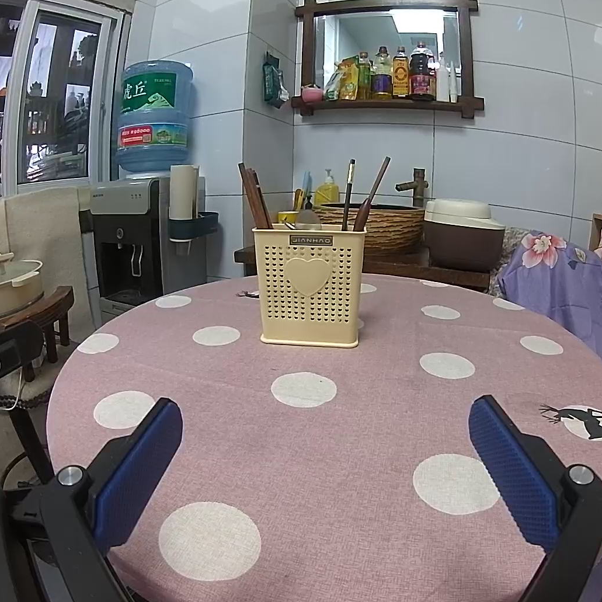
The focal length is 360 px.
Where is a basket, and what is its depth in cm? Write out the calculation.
Position in the image: (307, 271)
Edge pixels: (304, 345), (309, 230)
Apparent size = √((309 - 304)² + (345 - 230)²) = 115 px
Actual size ≈ 15.6 cm
Depth = focal length × actual size / apparent size = 360 × 15.6 / 115 = 48.8 cm
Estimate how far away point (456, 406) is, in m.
0.345
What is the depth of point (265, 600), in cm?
14.8
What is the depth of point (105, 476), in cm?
6.5
